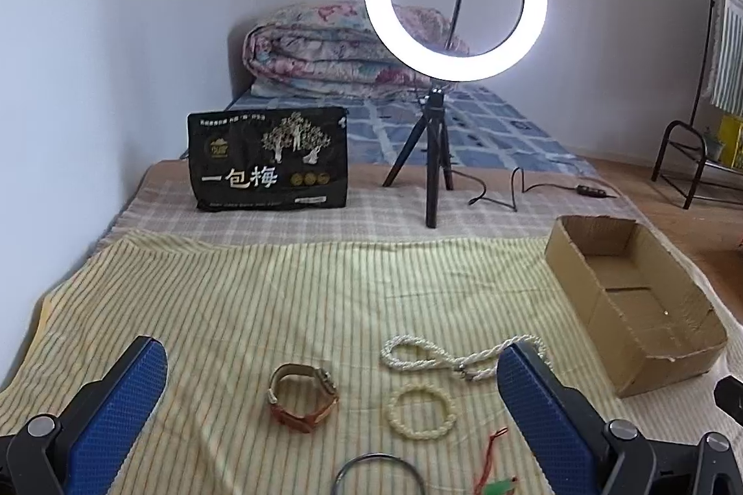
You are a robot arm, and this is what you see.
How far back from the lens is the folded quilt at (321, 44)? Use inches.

Around 46.0 in

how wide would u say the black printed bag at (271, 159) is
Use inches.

Around 5.8 in

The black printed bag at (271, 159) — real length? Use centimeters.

Around 23.4 cm

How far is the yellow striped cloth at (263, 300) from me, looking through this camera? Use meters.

Around 0.425 m

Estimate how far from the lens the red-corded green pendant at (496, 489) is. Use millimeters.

Around 240 mm

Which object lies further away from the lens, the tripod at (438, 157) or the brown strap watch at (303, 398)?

The tripod

